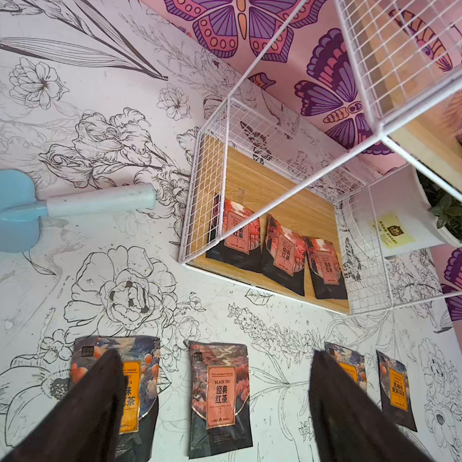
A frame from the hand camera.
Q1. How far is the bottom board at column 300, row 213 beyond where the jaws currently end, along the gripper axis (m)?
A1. 0.345 m

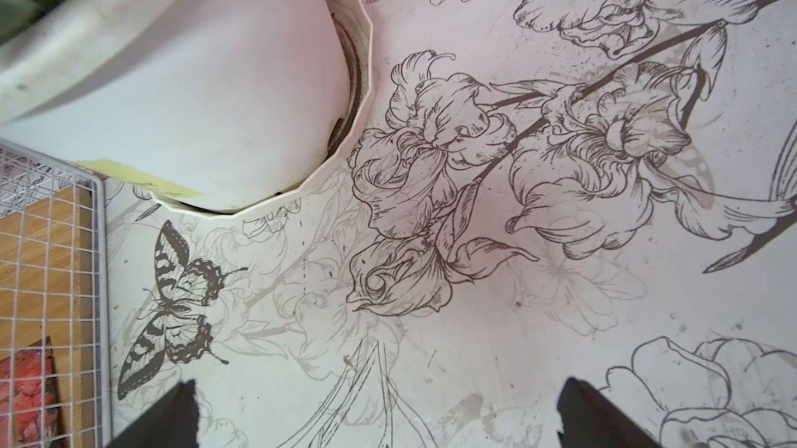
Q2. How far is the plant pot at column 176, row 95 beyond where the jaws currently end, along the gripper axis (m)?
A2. 0.055 m

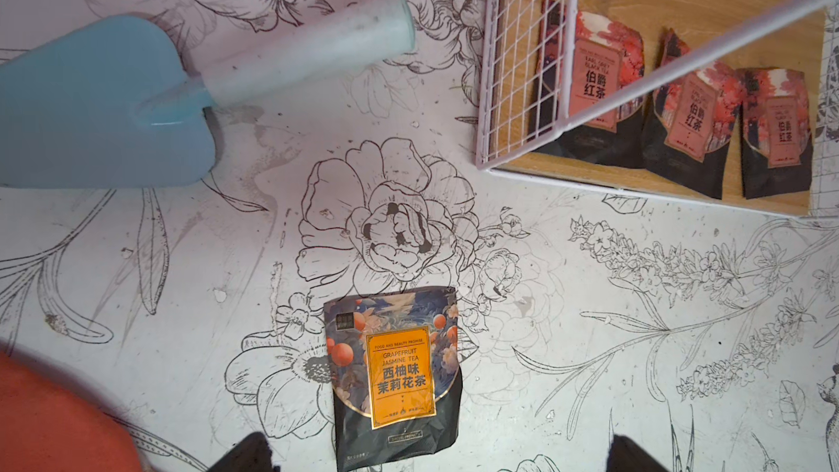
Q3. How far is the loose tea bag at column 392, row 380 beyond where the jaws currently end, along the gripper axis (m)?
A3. 0.086 m

